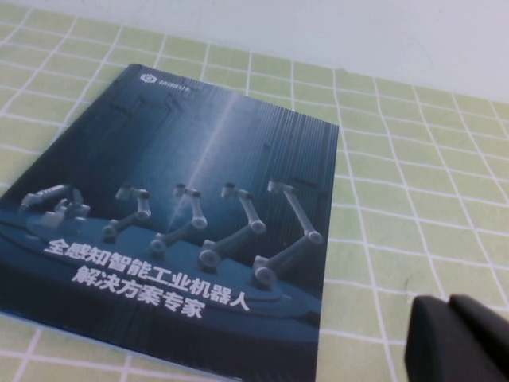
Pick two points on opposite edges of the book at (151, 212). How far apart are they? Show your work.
Physical size ~ 21.3 cm
Edge pixels: (23, 174), (324, 264)
Size in the image = sqrt((324 - 23)**2 + (264 - 174)**2) = 314 px
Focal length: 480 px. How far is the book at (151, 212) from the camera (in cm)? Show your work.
Distance = focal length * physical size / size in the image = 480 * 21.3 / 314 = 32.6 cm
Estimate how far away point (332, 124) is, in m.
0.472
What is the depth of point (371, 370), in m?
0.278
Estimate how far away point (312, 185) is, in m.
0.388
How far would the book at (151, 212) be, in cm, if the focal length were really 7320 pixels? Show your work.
Distance = focal length * physical size / size in the image = 7320 * 21.3 / 314 = 496.5 cm
